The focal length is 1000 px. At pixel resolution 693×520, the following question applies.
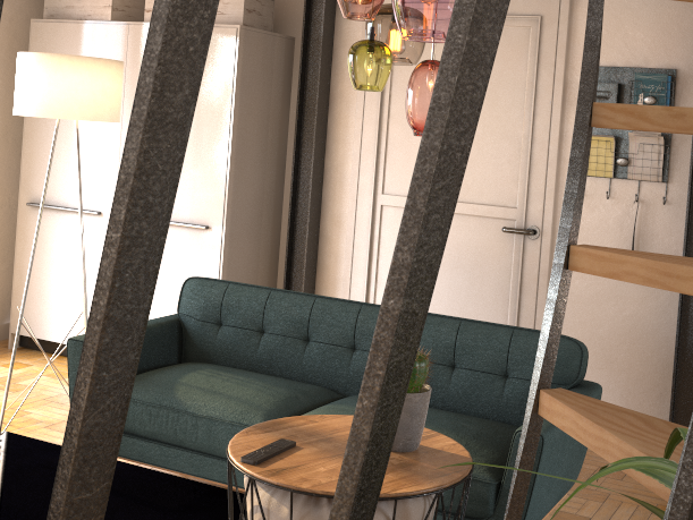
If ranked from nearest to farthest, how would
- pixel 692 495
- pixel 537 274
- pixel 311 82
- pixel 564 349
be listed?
pixel 692 495 < pixel 564 349 < pixel 537 274 < pixel 311 82

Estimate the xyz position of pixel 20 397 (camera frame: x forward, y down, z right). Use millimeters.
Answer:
(5326, 686, -1649)

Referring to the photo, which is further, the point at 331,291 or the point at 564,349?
the point at 331,291

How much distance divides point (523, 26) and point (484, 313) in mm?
1547

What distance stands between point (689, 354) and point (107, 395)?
14.9 feet

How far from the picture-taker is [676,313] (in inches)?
195

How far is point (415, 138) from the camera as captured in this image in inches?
218

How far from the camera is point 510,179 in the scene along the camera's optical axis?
17.4ft

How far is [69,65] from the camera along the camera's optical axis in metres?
4.32

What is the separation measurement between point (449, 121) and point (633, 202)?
4.61 meters

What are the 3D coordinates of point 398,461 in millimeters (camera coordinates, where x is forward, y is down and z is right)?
(2780, 540, 143)

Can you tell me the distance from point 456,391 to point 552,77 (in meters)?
1.97

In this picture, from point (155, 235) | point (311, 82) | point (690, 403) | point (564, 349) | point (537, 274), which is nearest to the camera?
point (155, 235)

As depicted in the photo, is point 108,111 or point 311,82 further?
point 311,82

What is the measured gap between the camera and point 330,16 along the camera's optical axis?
5655 mm

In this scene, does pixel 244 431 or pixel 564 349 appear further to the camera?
pixel 564 349

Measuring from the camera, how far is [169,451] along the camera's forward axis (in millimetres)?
3905

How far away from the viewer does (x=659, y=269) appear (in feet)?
4.71

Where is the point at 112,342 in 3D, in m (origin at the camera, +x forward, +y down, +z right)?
(0.70, 0.06, -0.16)

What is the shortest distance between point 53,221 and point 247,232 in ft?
4.04

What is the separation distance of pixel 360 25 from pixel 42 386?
261 cm

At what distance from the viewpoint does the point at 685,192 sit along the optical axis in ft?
16.0

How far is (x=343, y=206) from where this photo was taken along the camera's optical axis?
5.79 meters
